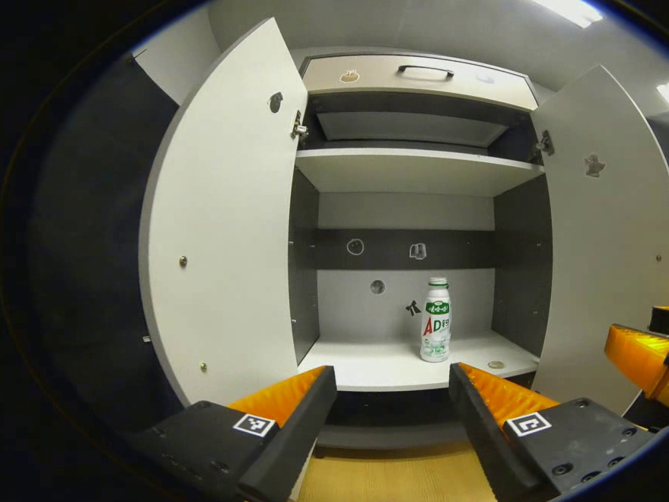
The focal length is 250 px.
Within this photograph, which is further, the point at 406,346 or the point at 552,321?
the point at 406,346

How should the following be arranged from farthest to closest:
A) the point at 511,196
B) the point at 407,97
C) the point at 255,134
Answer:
the point at 511,196, the point at 407,97, the point at 255,134

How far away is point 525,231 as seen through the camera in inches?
16.47

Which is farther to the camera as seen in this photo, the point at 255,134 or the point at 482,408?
the point at 255,134

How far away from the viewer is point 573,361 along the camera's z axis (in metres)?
0.21

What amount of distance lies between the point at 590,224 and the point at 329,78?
0.56 meters

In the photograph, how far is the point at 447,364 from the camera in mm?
413

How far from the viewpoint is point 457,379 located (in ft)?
0.37

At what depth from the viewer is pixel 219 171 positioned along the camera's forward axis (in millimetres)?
203

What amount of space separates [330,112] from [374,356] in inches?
24.98

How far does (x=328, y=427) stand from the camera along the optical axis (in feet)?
1.41

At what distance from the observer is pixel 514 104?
1.010ft

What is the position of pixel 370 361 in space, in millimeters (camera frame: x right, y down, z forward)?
(65, 269, 470)

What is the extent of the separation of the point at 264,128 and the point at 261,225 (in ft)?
0.47

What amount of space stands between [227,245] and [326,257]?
0.43 metres

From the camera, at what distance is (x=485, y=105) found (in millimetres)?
344

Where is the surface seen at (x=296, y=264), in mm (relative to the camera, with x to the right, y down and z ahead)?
(-77, 30, 483)

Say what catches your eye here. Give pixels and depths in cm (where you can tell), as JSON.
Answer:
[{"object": "wooden tabletop", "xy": [393, 478]}, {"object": "small coin-like disc", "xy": [495, 364], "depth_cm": 36.4}, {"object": "dark handle", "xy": [424, 71], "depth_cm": 34.8}, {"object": "small white bottle", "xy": [436, 320], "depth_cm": 43.2}]
